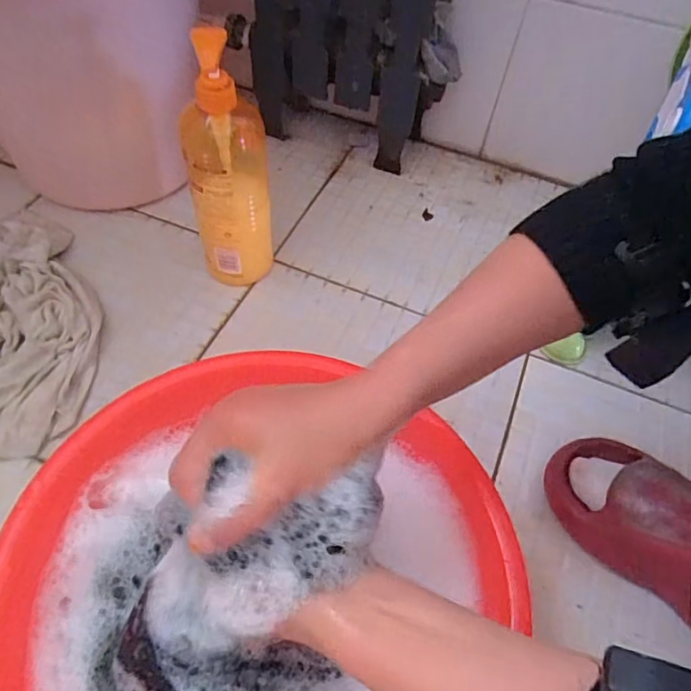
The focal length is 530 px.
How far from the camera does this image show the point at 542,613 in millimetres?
446

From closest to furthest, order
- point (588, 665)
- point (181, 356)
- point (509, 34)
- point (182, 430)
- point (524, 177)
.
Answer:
point (588, 665), point (182, 430), point (181, 356), point (509, 34), point (524, 177)

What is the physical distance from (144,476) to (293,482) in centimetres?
19.0

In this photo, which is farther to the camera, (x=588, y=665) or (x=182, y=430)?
(x=182, y=430)

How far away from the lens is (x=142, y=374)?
1.787 feet

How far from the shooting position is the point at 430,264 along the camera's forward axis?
66.5cm

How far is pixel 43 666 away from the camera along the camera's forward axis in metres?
0.323

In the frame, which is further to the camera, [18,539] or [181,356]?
[181,356]

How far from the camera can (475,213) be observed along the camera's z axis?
72.6 centimetres

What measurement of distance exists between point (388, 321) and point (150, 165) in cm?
34.3

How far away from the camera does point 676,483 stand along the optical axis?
43.9cm

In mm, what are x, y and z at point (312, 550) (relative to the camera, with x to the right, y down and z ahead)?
(-17, 106, 274)

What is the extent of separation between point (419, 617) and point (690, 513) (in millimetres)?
276

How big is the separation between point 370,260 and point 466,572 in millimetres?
393

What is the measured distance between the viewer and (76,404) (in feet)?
1.687

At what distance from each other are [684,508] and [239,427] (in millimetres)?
361

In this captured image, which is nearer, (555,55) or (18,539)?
(18,539)

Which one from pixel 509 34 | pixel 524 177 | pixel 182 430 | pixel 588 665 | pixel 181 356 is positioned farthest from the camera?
pixel 524 177

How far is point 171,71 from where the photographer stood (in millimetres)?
551

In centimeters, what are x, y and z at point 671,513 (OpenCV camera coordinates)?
(25.7, 13.2, 41.9)

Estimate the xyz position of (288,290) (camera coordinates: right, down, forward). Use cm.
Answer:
(-6.7, -6.5, 62.4)

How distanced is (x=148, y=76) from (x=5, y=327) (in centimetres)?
29.2

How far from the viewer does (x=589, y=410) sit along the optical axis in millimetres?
561
